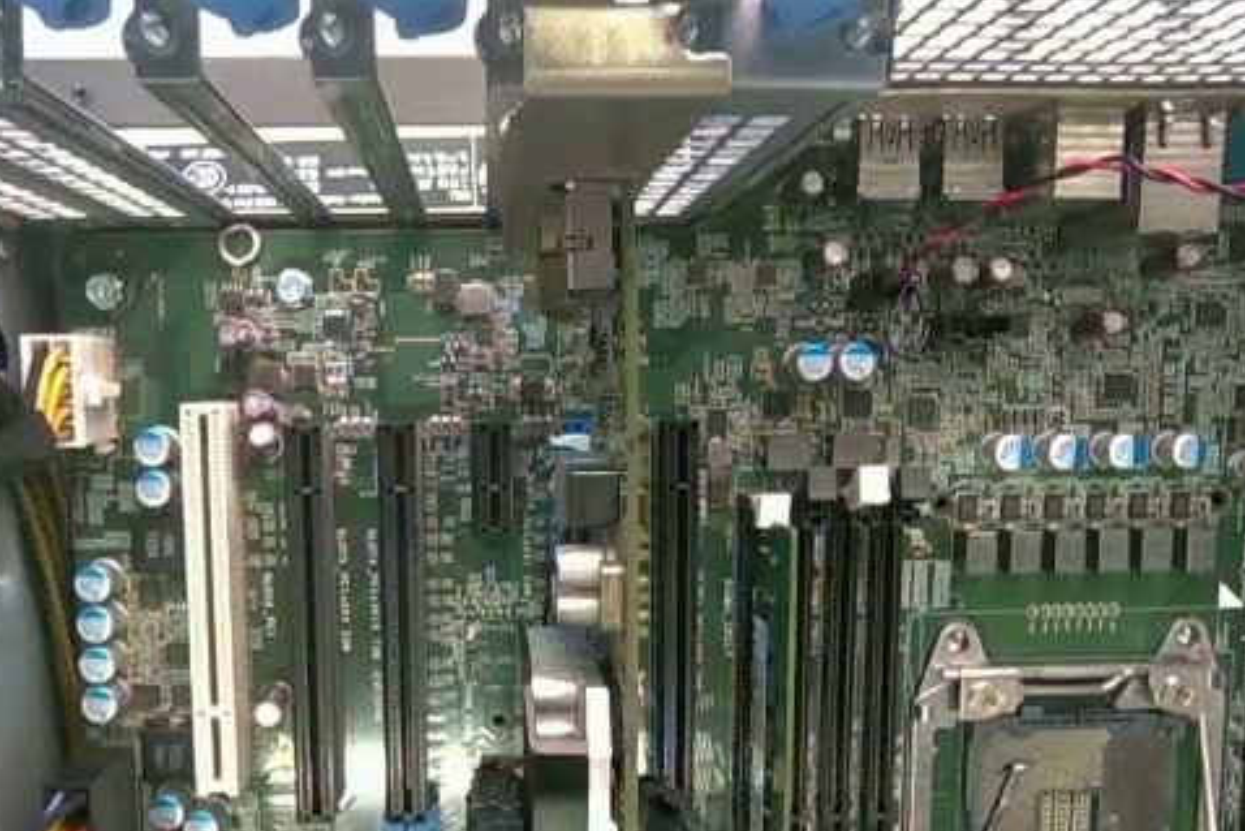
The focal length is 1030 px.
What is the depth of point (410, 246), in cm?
22.7
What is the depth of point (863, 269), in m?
0.229
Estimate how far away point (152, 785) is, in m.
0.233
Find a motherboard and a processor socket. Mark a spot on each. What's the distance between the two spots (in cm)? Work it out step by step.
Motherboard: at (394, 345), depth ≈ 22.9 cm
Processor socket: at (1069, 803), depth ≈ 24.3 cm
Gap in the image plane ≈ 19.2 cm
Depth gap = 24.3 − 22.9 = 1.4 cm
Total distance = √(gap in the image plane² + depth gap²) = √(19.2² + 1.4²) = 19.3 cm
